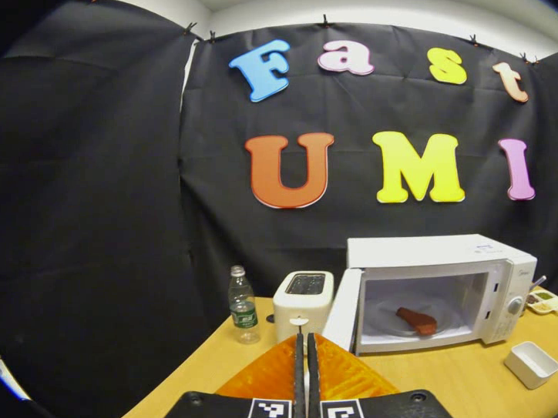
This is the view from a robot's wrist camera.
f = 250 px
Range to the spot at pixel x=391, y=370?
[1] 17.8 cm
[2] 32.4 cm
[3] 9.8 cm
[2] 32.4 cm
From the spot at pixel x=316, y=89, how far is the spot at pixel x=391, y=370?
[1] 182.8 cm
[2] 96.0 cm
[2] 96.0 cm
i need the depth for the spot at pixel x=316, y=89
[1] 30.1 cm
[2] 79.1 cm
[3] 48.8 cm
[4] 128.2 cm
[2] 79.1 cm
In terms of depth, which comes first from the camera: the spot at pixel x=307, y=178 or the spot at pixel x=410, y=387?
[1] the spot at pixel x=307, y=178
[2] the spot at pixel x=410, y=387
[2] the spot at pixel x=410, y=387
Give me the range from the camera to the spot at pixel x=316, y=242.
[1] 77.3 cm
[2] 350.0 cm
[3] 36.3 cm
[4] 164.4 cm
[1] 77.3 cm
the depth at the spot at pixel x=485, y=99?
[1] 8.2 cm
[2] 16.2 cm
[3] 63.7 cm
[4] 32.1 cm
[3] 63.7 cm
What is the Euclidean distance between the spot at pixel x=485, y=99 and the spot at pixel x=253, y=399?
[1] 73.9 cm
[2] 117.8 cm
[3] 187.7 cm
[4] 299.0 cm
[2] 117.8 cm
